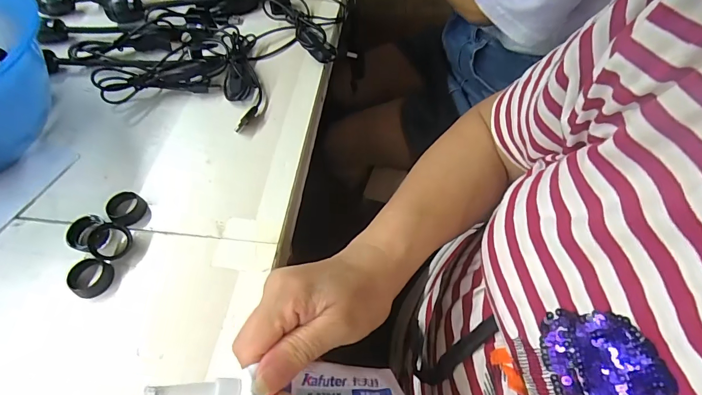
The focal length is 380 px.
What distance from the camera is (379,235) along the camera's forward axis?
27.1 centimetres

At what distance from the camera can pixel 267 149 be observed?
35.3cm

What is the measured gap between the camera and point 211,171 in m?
0.339

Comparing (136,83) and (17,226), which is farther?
(136,83)

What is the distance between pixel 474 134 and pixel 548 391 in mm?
216

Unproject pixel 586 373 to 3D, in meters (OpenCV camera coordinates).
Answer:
(0.121, 0.090, 0.193)

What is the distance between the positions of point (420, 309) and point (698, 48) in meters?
0.295

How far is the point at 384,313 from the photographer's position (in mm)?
239

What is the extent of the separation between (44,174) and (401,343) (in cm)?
37.8

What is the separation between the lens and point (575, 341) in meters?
0.201

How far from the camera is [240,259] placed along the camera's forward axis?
0.956 ft

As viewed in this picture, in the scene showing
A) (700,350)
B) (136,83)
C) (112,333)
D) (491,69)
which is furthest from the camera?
(491,69)

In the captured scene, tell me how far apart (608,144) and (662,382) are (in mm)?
116

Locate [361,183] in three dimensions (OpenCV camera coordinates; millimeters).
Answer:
(21, -29, 760)

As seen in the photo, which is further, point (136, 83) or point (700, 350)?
point (136, 83)

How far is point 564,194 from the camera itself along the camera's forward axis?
0.230 meters

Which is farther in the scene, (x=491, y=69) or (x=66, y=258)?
(x=491, y=69)

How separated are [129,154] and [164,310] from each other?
167 mm

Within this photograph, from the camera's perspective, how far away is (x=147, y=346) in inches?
10.14

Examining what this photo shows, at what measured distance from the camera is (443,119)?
0.612m

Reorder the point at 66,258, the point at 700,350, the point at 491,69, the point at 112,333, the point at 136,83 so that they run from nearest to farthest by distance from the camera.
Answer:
1. the point at 700,350
2. the point at 112,333
3. the point at 66,258
4. the point at 136,83
5. the point at 491,69

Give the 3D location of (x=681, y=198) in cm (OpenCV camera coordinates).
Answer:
(15.2, 0.1, 17.3)

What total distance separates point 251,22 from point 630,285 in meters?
0.456
